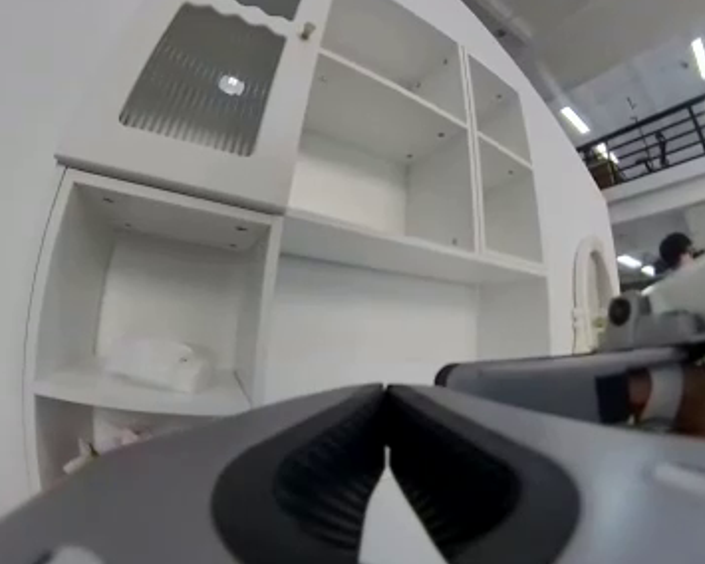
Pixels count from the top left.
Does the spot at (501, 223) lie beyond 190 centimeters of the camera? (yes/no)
no
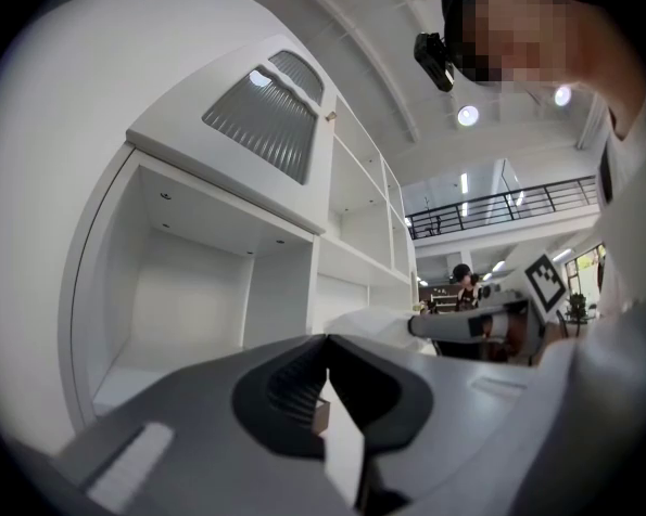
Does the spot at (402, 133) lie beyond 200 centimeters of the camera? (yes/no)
yes
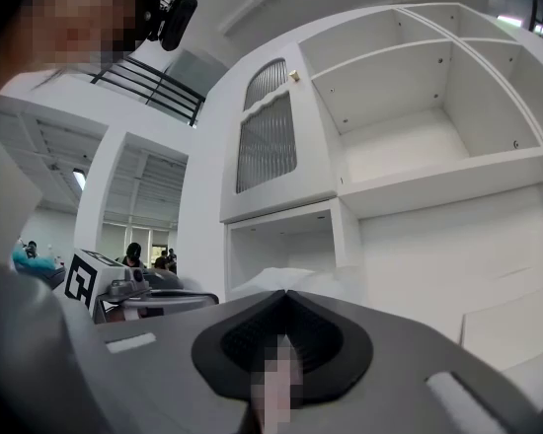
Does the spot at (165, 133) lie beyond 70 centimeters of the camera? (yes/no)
yes
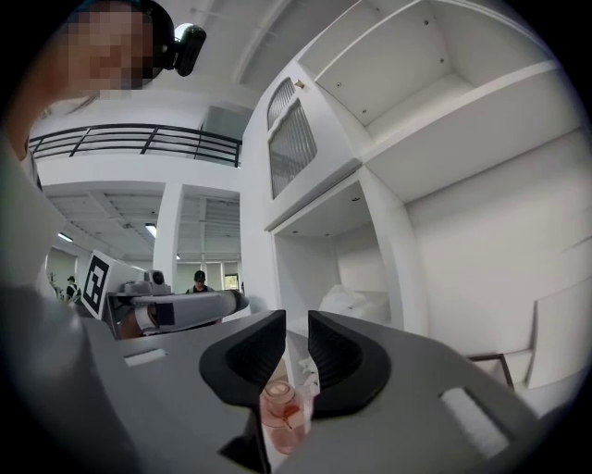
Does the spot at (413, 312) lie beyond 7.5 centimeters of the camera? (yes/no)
yes
